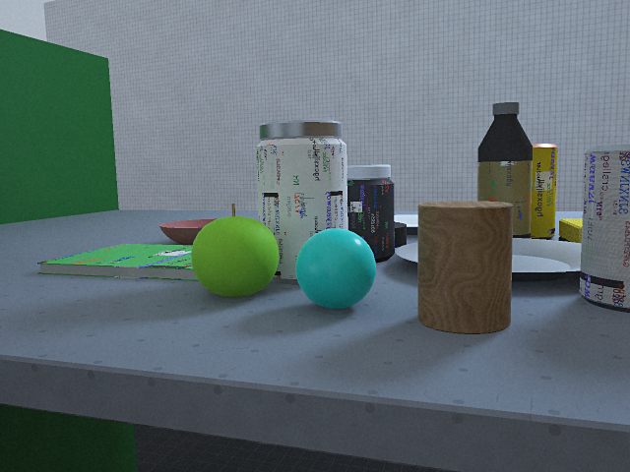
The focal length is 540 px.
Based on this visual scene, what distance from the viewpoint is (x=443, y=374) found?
0.848 feet

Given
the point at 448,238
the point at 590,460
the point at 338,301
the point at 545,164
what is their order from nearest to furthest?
the point at 590,460
the point at 448,238
the point at 338,301
the point at 545,164

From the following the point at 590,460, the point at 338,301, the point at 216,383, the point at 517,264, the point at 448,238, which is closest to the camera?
the point at 590,460

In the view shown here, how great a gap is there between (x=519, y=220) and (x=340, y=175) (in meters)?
0.279

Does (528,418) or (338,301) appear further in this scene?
(338,301)

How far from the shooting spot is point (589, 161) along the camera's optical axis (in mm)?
370

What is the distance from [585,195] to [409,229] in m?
0.388

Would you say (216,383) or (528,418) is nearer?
(528,418)

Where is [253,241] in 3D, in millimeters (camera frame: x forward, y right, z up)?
(399, -46, -4)

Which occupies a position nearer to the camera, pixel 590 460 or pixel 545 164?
pixel 590 460

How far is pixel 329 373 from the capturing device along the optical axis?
263mm

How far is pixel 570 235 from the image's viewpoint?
0.622 meters

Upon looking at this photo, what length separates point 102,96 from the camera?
1366 millimetres

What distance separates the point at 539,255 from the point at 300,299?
0.278 m

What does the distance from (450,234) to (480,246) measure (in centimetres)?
1.8

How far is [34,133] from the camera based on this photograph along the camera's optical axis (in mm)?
1166

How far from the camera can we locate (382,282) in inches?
18.25

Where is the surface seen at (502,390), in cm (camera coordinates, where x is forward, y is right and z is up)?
(23.8, 8.3, -6.8)

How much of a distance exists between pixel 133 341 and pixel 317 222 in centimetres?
18.8

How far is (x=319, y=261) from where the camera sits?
0.356 meters

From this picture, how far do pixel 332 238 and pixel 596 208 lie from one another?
0.588ft

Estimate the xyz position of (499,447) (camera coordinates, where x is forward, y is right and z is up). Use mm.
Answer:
(219, 75, -86)

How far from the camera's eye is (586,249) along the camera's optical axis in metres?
0.376
